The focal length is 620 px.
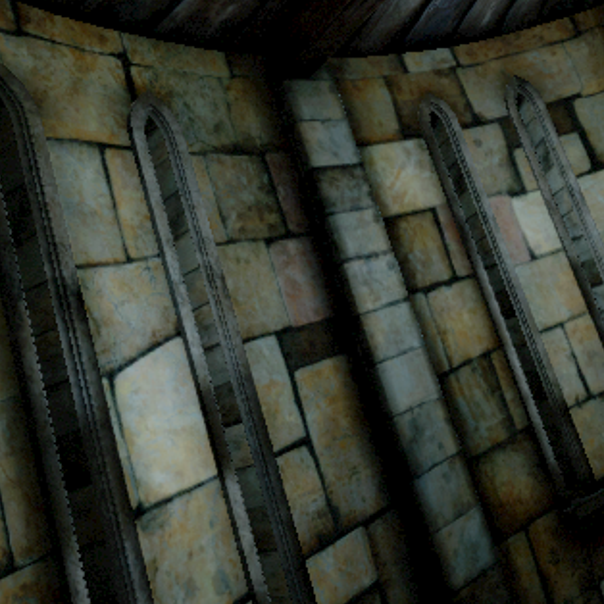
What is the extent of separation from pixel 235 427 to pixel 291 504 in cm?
54

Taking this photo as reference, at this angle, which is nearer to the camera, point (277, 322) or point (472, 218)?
point (277, 322)

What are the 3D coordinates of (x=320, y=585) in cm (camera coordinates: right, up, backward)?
(14, -156, -380)

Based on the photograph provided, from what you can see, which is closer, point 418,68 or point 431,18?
point 431,18

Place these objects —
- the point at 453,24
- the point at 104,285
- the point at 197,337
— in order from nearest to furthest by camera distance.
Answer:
the point at 104,285, the point at 197,337, the point at 453,24

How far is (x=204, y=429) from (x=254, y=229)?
1.32 meters

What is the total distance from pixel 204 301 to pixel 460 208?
2.37m

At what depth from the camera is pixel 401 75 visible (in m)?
5.15

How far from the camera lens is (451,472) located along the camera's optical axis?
436cm

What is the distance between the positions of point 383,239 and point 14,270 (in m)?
2.47

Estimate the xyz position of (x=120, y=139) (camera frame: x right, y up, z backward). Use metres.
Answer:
(-1.03, 0.97, -3.72)

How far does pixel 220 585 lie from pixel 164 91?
112 inches

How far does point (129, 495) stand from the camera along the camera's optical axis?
3.18m

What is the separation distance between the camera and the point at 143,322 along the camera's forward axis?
349 centimetres

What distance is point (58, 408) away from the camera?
3.16 m

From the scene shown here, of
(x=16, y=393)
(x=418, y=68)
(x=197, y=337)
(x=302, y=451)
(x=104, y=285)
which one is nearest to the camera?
(x=16, y=393)

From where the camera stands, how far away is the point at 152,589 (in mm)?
3138

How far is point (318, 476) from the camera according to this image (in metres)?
3.99

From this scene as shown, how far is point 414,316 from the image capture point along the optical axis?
4.55 meters

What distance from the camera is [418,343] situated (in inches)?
177

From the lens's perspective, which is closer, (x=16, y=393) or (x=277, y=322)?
(x=16, y=393)

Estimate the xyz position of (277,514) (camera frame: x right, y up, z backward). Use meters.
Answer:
(-0.09, -1.14, -3.72)

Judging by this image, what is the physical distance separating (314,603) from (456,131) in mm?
3625
